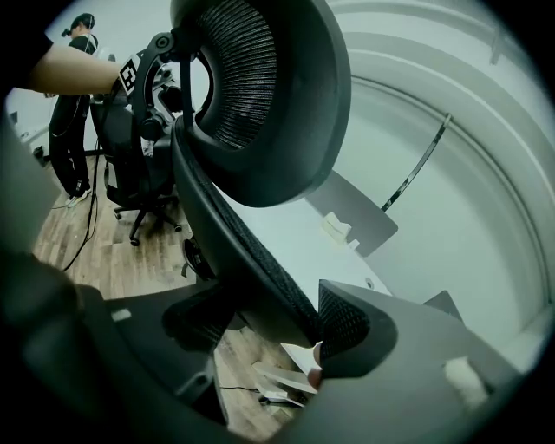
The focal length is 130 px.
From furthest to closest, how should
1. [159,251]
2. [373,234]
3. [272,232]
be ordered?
[159,251], [373,234], [272,232]

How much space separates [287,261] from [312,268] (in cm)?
9.6

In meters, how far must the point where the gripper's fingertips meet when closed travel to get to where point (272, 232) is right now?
0.36

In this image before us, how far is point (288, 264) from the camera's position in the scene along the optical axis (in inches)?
15.33

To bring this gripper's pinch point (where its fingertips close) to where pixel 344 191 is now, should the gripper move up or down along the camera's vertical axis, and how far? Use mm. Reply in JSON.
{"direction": "up", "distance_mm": 196}

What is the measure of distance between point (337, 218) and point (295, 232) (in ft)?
0.93

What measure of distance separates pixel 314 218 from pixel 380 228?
32.7cm

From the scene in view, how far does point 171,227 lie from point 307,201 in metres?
1.17

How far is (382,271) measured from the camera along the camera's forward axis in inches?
29.36

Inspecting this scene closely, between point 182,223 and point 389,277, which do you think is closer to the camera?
point 389,277

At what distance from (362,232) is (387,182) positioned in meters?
0.43

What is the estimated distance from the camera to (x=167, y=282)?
0.70m

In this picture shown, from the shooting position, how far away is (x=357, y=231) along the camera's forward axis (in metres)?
0.59

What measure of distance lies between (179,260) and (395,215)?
1.55 m

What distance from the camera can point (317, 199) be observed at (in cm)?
73.2

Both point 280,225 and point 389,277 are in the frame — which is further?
point 389,277

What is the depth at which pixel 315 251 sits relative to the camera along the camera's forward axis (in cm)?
49.2

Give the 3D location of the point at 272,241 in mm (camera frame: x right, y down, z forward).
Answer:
(-19, 74, 432)

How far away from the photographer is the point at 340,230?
0.59 m

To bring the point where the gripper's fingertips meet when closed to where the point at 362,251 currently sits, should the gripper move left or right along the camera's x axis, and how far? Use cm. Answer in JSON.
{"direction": "right", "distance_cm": 43.0}

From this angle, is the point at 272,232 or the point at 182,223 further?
the point at 182,223

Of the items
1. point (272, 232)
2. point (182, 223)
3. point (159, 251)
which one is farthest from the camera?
point (182, 223)

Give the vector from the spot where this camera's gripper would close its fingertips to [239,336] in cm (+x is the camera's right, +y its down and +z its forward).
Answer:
(-25.9, 75.5, 59.5)

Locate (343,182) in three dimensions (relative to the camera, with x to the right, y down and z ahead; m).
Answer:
(0.330, -0.187, 0.609)

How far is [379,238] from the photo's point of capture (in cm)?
52.3

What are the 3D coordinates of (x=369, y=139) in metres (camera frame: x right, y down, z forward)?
(0.623, -0.548, 0.703)

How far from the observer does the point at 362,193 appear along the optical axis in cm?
54.8
